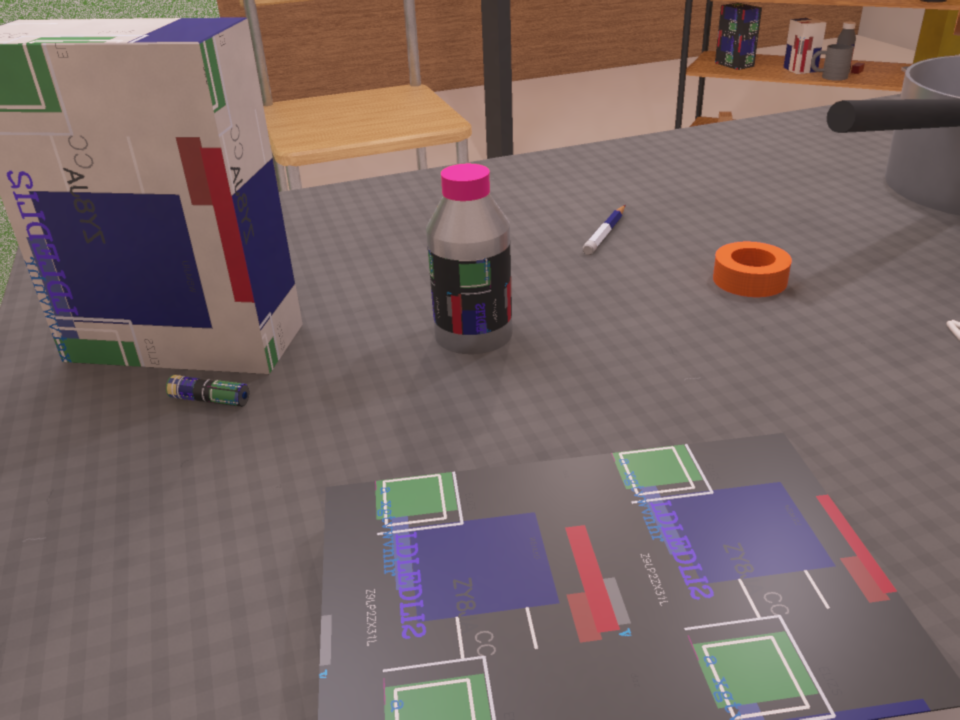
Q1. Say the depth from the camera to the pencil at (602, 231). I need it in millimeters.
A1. Approx. 692 millimeters

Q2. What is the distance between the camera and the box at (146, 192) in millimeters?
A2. Approx. 489 millimeters

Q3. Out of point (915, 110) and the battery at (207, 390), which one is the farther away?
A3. Point (915, 110)

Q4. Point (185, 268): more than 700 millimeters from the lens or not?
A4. Nope

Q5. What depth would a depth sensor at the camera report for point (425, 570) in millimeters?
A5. Approx. 366 millimeters

